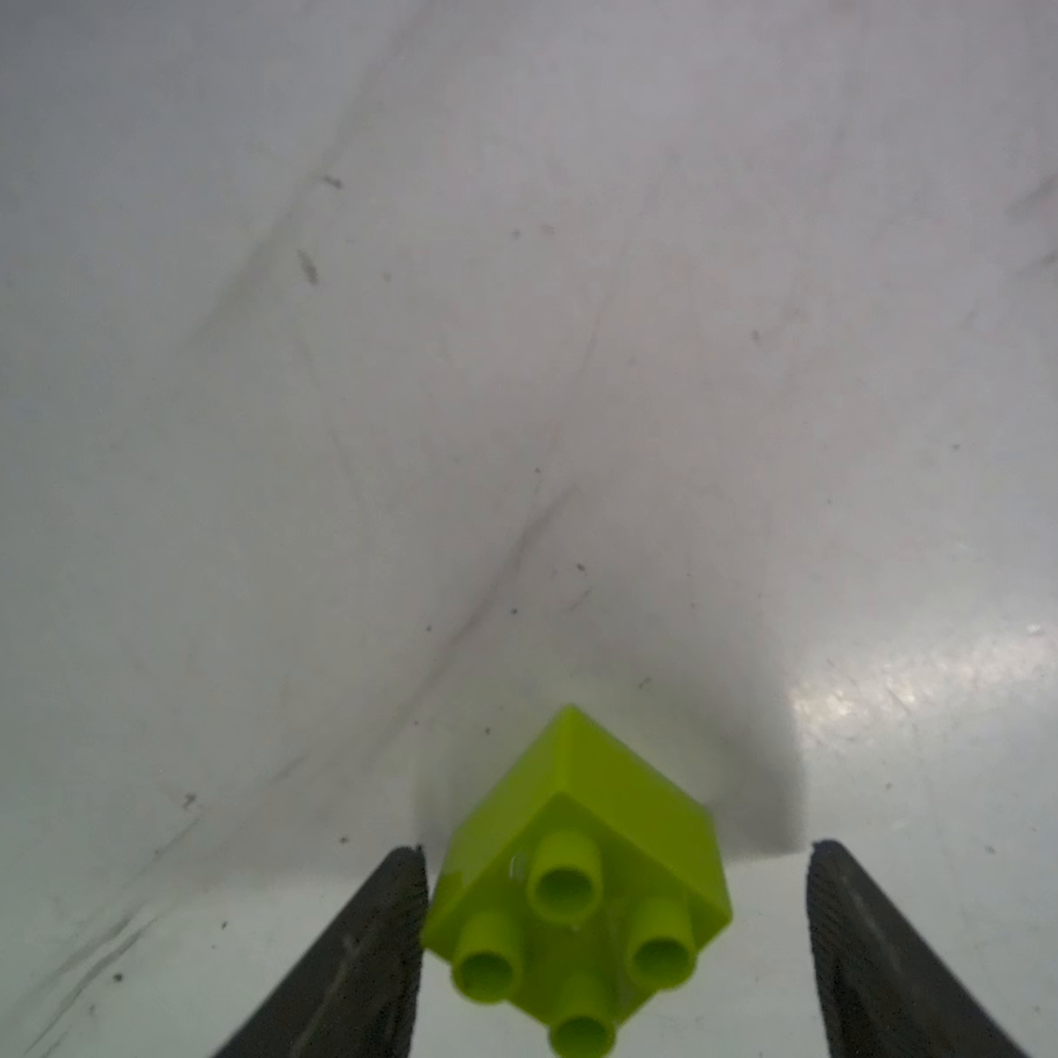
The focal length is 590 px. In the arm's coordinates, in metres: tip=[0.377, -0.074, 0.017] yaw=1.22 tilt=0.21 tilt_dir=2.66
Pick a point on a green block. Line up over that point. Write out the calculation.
Green block: at (577, 912)
Where the gripper would land: (605, 867)
Offset right in the picture: about -0.003 m
Offset up in the picture: about 0.015 m, after correcting for the viewing angle (in raw pixels, the point is below the landing spot)
Picture right, in the arm's axes = (cos(yaw), sin(yaw)) = (cos(1.22), sin(1.22)) = (0.344, 0.939)
Picture up, in the arm's axes = (-sin(yaw), cos(yaw)) = (-0.939, 0.344)
Move = offset right * picture right + offset up * picture up = -0.003 * (0.344, 0.939) + 0.015 * (-0.939, 0.344) = (-0.015, 0.002) m
Goal = tip + move = (0.377, -0.074) + (-0.015, 0.002) = (0.362, -0.072) m
Length of the move = sqrt((-0.015)^2 + 0.002^2) = 0.015 m
Lined up already (within 0.02 m)? 0.015 < 0.02, so yes
